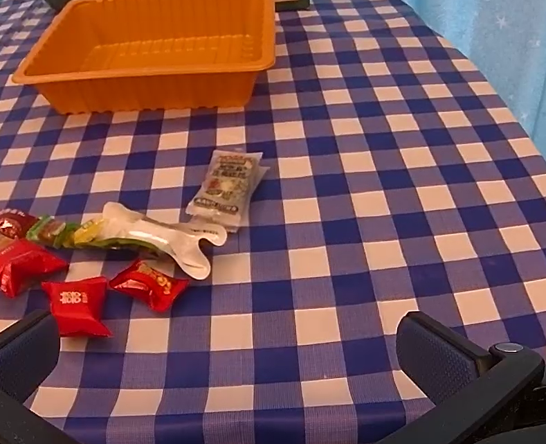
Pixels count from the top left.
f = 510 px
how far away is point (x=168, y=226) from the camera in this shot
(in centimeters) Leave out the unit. 38.3
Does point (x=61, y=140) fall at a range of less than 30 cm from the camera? No.
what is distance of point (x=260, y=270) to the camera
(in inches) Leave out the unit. 14.7
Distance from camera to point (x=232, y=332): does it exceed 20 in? No.
